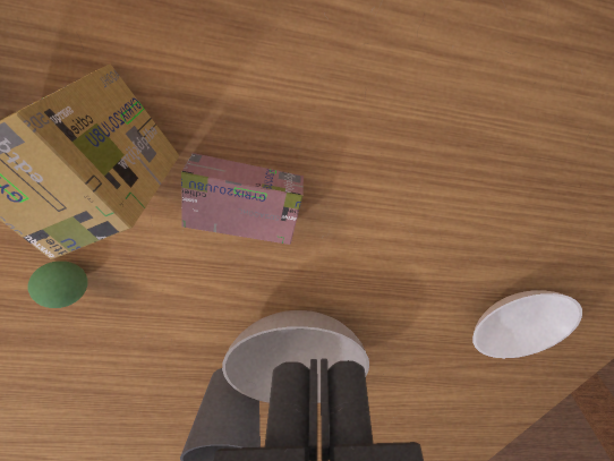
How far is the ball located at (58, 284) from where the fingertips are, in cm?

27 centimetres

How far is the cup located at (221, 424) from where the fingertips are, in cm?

31 centimetres

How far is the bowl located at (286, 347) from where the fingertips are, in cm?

29 centimetres

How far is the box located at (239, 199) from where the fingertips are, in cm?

15 centimetres

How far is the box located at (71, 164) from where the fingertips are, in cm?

14 centimetres

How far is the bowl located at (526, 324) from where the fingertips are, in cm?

36 centimetres

